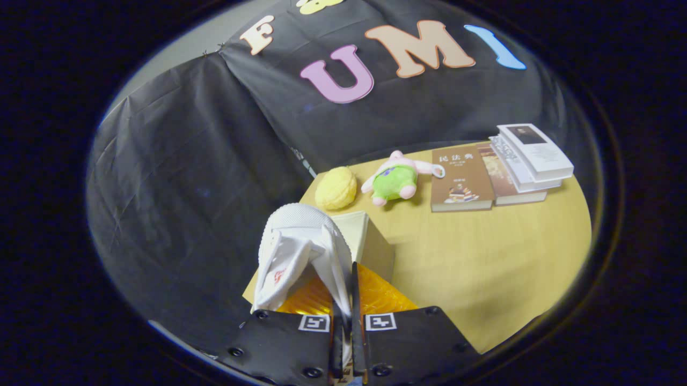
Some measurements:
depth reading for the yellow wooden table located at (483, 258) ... 275 millimeters.
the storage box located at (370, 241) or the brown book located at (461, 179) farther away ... The brown book.
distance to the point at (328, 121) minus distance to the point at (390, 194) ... 356 millimeters.
